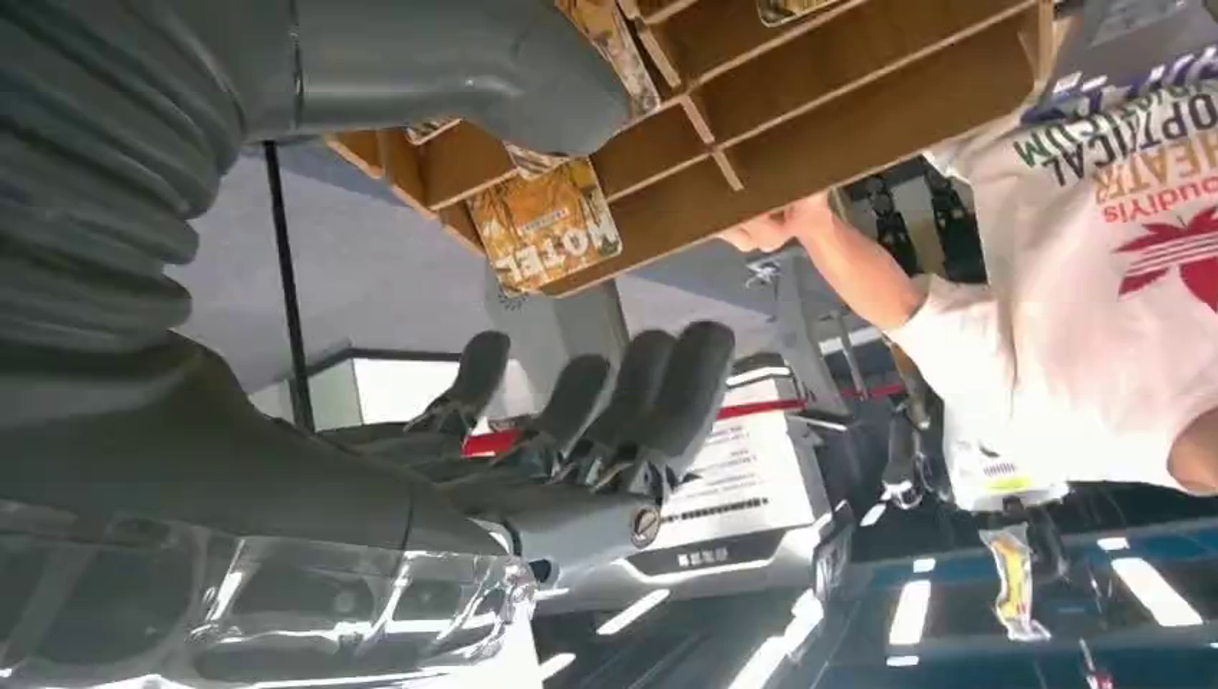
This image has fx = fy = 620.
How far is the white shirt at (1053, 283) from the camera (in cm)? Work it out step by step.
Real size ≈ 43.9 cm
Edges: (1053, 125), (1053, 480)
Apparent size = 480 - 125 = 355 px
Distance = focal length * real size / apparent size = 620 * 43.9 / 355 = 76.7 cm
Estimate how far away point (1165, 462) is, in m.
0.688
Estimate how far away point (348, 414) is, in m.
2.802
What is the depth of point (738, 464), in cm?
555.5
